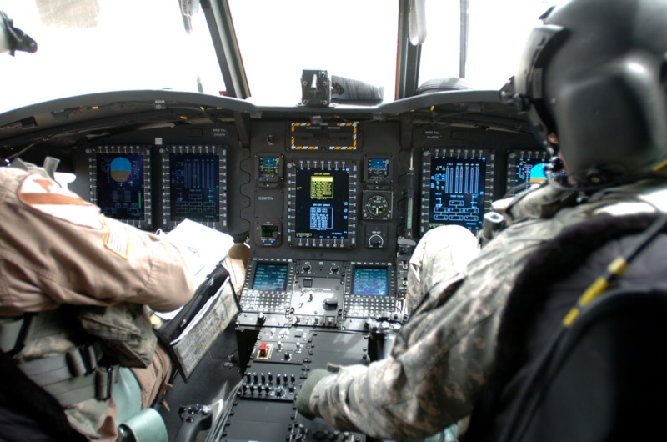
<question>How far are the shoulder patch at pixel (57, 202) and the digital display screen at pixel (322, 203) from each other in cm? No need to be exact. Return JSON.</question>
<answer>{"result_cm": 98}</answer>
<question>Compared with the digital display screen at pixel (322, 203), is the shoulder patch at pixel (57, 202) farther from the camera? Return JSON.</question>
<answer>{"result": false}</answer>
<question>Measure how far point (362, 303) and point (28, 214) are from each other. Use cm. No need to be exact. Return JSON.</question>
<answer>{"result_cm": 99}</answer>
